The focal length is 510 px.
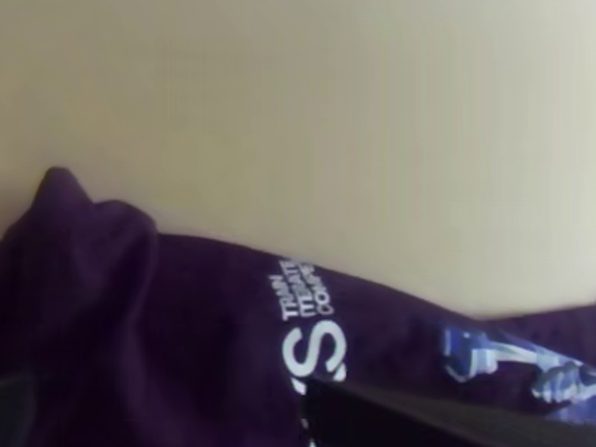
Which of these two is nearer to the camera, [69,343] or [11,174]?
[69,343]

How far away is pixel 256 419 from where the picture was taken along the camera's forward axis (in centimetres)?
20.2

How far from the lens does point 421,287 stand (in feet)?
0.938

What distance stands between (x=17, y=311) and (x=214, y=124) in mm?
146

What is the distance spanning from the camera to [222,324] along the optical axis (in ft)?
0.685

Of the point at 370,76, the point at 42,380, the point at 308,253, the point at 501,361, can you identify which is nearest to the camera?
the point at 42,380

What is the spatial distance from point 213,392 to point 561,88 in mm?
378

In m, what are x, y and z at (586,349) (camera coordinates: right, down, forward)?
(0.201, 0.078, 0.302)

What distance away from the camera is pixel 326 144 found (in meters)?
0.296

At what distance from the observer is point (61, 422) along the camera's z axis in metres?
0.190

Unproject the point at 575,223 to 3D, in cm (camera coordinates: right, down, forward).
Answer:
(21.2, -0.4, 34.6)

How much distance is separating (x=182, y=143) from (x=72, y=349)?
0.126m

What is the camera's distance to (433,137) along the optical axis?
1.063ft

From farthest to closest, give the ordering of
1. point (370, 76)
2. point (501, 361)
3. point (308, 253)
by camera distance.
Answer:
1. point (370, 76)
2. point (308, 253)
3. point (501, 361)

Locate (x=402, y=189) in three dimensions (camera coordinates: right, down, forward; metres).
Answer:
(0.063, -0.021, 0.303)

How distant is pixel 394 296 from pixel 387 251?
46 mm

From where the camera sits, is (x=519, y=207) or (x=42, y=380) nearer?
(x=42, y=380)

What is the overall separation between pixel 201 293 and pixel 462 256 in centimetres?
16.7

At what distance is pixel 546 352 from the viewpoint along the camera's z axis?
0.815ft

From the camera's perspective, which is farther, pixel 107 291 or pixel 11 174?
pixel 11 174

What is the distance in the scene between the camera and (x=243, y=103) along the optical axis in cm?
28.9

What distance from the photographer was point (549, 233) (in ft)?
1.090
